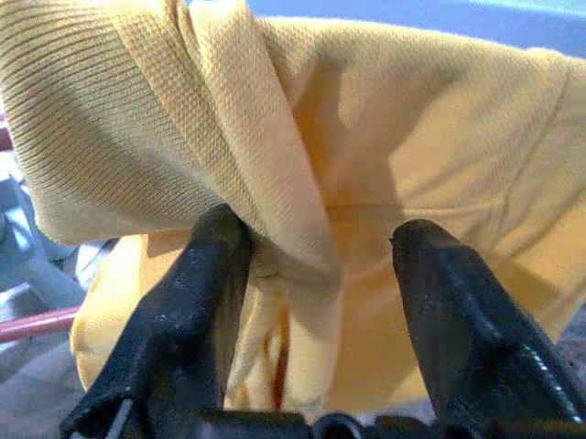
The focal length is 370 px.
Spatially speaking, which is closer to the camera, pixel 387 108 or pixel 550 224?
pixel 387 108

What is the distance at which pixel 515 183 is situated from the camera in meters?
0.104

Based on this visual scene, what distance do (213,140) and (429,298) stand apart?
0.179 ft

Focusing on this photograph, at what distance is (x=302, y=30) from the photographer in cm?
7.3

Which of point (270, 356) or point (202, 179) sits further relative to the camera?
point (270, 356)

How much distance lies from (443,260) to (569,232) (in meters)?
0.070

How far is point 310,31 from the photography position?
0.074 m

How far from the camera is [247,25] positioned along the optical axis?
67 millimetres

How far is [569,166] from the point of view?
10.2cm

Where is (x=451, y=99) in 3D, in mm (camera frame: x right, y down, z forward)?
(37, -27, 86)

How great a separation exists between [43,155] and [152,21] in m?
0.037

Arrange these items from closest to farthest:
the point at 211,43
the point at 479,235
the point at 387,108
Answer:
the point at 211,43 < the point at 387,108 < the point at 479,235

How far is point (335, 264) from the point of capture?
0.095 meters

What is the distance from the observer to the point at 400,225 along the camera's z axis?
0.102 m

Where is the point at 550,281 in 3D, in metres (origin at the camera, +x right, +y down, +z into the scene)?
(0.089, 0.022, 0.128)

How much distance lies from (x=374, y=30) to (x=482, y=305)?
5.8 cm

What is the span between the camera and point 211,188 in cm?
8.6

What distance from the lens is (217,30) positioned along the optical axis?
6.5 centimetres

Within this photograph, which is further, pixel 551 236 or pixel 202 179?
pixel 551 236

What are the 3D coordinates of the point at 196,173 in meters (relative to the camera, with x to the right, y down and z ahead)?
(-0.021, -0.010, 0.082)

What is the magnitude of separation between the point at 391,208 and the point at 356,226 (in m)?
0.011

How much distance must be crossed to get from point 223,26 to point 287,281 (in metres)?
0.063

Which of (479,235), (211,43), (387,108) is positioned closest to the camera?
(211,43)
